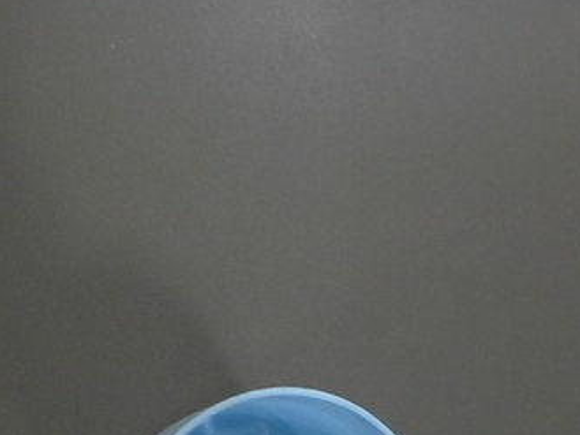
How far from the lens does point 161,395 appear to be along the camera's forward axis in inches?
10.36

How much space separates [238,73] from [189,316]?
0.285 ft

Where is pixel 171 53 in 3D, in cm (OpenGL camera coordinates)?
(-4.1, 5.7, -28.4)

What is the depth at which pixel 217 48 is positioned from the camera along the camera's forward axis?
0.289 meters

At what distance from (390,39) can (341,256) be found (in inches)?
3.44

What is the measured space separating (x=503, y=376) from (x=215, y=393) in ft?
0.347

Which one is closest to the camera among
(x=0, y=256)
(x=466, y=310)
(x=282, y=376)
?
(x=0, y=256)

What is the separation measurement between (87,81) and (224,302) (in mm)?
87

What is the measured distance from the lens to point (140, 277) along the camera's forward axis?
268mm

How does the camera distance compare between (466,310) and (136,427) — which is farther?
(466,310)

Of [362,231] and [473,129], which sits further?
[473,129]

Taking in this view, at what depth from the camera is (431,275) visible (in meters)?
0.299

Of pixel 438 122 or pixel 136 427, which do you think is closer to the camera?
pixel 136 427

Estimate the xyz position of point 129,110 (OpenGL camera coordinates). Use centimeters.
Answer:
(-5.4, 3.6, -27.6)

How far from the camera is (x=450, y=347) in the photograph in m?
0.296

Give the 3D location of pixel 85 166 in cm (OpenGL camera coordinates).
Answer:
(-6.7, 1.7, -26.8)

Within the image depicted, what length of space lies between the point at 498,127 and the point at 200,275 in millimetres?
132

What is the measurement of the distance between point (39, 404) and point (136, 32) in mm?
125

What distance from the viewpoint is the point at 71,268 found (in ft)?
0.859

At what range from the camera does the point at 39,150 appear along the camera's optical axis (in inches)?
10.43

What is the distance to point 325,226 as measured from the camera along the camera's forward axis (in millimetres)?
290

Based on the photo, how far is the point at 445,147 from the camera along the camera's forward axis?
31.0 cm

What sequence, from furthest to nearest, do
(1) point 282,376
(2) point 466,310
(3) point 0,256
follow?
(2) point 466,310 → (1) point 282,376 → (3) point 0,256
